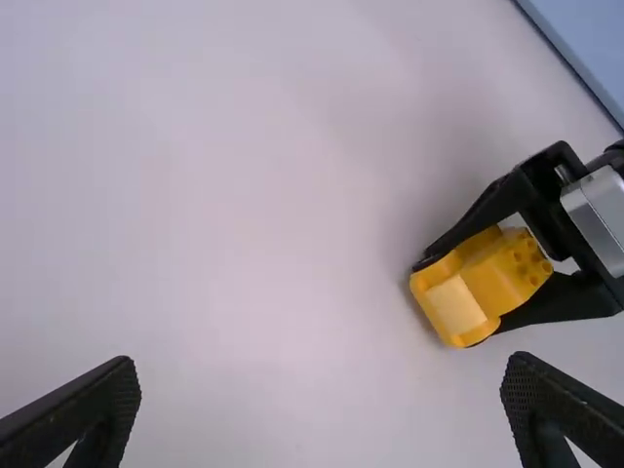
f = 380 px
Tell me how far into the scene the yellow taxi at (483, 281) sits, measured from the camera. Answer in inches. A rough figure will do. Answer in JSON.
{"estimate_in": 9}
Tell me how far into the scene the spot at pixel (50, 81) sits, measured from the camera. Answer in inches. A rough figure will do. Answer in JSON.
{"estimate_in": 8}
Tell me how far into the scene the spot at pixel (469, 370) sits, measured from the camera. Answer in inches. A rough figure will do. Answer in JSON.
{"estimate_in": 10}
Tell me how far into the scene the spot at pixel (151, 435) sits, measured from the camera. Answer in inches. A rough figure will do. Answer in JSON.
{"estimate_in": 7}
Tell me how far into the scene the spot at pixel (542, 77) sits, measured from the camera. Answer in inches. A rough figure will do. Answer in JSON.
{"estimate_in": 16}
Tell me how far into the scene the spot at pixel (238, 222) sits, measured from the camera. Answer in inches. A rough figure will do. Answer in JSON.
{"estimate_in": 9}
